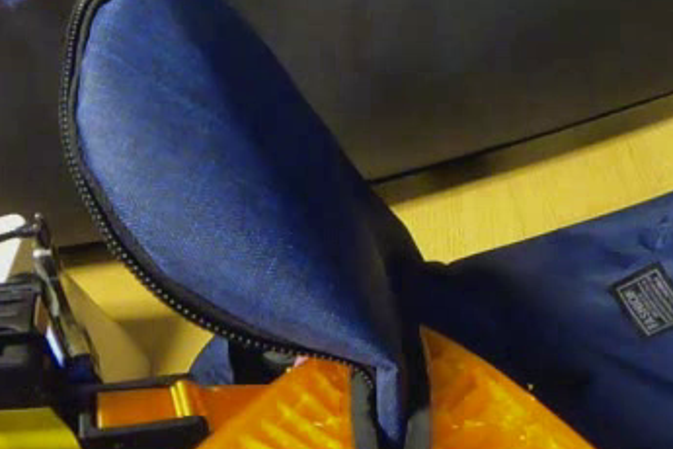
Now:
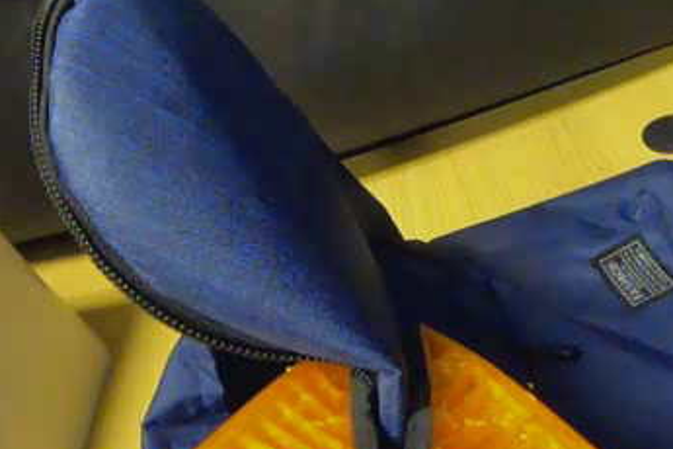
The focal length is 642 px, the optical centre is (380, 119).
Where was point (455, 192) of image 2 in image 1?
[510, 218]
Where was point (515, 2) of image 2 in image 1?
[582, 23]
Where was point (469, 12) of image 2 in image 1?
[533, 33]
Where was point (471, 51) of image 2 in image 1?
[534, 73]
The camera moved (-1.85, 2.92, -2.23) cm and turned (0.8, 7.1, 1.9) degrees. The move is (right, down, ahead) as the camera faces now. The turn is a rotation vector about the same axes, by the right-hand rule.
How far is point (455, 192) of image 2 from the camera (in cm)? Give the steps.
Same point in image 1: (510, 218)
Lens distortion: too large to triangulate
Estimated depth ≈ 57.3 cm
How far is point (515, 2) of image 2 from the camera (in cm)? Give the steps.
Same point in image 1: (582, 23)
Lens distortion: too large to triangulate
Estimated depth ≈ 55.1 cm
